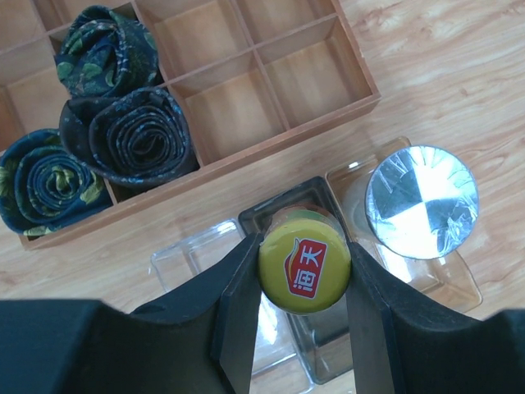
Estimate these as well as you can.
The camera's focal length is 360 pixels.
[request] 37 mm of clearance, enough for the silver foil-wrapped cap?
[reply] no
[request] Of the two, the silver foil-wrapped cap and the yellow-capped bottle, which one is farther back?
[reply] the silver foil-wrapped cap
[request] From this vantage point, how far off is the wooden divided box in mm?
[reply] 363 mm
